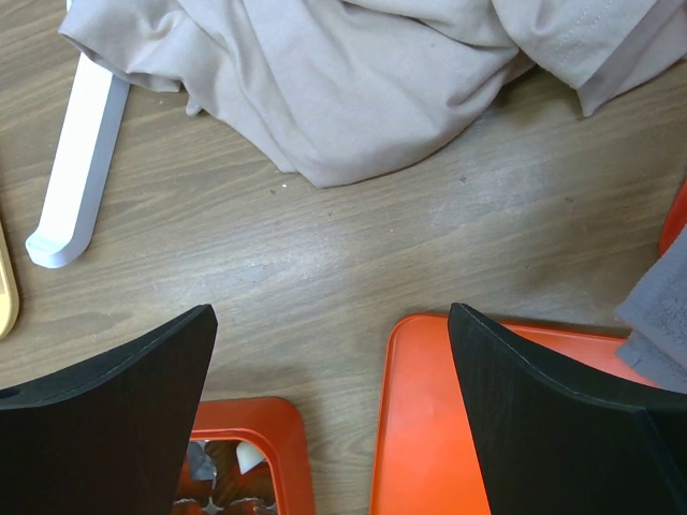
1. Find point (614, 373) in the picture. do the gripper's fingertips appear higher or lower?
higher
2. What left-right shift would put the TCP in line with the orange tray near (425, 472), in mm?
right: 59 mm
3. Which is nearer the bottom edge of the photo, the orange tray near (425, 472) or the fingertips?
the orange tray near (425, 472)
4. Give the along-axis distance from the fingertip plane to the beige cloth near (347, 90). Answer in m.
approximately 0.155 m
